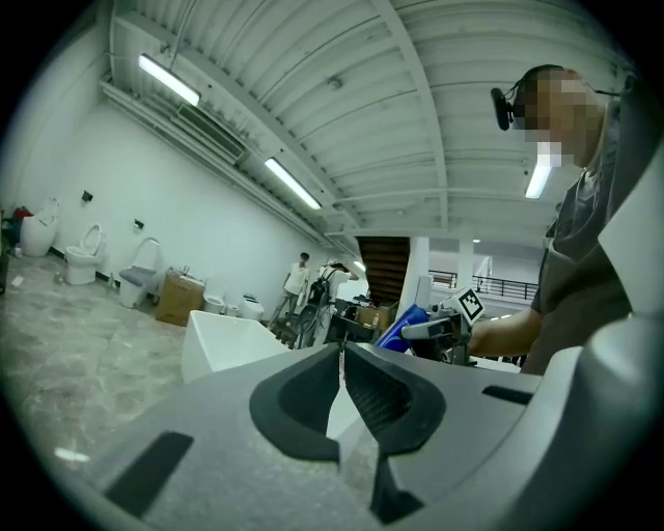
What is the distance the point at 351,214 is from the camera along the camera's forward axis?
3.054 m

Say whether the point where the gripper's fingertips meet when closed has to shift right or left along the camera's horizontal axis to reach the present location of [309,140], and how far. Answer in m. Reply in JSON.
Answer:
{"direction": "left", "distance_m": 0.371}

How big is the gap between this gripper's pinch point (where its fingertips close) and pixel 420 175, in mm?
2412

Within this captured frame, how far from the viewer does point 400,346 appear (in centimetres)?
27.7

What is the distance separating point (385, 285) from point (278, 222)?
338.0cm

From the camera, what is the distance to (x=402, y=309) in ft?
8.709

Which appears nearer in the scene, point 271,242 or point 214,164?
point 214,164

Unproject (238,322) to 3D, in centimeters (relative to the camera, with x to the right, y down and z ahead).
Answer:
(-105.1, 61.3, 147.4)

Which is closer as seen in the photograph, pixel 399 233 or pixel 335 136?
pixel 335 136

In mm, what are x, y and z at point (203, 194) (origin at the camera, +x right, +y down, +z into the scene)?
(-2476, -1329, 2281)

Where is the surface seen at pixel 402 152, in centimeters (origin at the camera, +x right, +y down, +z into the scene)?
(80.5, -137.3, 159.4)

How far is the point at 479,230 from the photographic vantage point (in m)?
2.119

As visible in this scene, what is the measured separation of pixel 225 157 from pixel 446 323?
335.1 centimetres

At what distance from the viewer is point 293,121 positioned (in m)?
1.555

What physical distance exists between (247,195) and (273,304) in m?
2.640

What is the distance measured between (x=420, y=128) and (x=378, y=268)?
11.050 ft

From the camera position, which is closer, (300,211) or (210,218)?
(210,218)

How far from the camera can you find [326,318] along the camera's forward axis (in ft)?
7.210

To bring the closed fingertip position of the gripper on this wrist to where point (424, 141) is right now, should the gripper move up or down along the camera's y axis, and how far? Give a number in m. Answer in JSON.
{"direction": "up", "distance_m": 1.424}

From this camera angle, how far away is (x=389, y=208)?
2.776m

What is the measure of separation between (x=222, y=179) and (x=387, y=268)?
4.302m

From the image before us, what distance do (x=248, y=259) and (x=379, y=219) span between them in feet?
9.724

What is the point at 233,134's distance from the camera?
171.0 centimetres

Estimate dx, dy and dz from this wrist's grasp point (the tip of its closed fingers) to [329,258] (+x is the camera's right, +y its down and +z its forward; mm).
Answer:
(-230, -268, 5127)

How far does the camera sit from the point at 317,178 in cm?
229.6

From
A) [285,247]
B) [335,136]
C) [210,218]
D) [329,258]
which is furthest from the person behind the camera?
[329,258]

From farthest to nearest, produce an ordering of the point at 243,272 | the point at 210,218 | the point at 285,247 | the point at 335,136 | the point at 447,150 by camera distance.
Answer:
the point at 285,247 → the point at 243,272 → the point at 210,218 → the point at 335,136 → the point at 447,150
